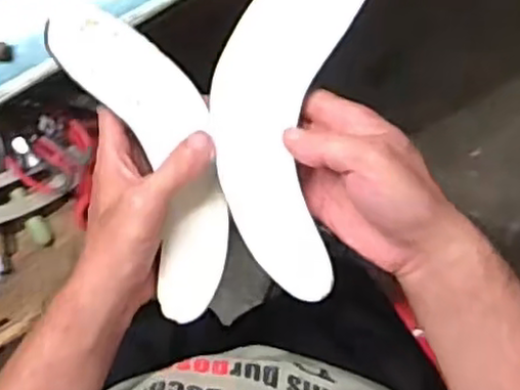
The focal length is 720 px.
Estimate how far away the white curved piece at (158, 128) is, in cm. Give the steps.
Endpoints: (74, 3), (208, 308)
Actual size: about 22.5 cm
Apparent size = sqrt((208 - 74)^2 + (308 - 3)^2) = 333 px
Depth = focal length * actual size / apparent size = 720 * 22.5 / 333 = 48.6 cm
